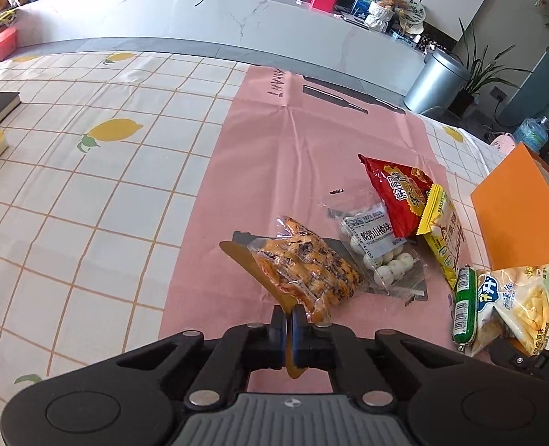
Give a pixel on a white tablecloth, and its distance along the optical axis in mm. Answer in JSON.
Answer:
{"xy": [93, 199], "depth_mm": 202}

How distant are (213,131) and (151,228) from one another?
0.411 ft

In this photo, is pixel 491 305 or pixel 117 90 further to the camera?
pixel 117 90

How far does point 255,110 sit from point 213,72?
101 mm

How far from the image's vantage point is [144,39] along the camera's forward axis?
1.23m

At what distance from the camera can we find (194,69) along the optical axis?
1.139ft

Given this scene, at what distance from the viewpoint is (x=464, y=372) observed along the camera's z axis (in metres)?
0.06

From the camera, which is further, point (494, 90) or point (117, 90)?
point (494, 90)

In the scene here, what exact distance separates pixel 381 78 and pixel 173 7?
3.955 ft

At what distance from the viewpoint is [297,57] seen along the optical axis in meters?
1.41

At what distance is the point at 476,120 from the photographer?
1.82 metres

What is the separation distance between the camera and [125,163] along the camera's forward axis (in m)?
0.23

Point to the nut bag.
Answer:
[306,269]

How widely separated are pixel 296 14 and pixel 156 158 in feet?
4.60

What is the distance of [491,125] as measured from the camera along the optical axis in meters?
1.87

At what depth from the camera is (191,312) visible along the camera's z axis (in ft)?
0.57

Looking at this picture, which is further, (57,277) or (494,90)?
(494,90)

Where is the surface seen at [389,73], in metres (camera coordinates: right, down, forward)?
(0.645, -0.874, 1.451)

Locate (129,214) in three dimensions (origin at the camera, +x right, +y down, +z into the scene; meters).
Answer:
(-0.110, -0.008, 0.204)
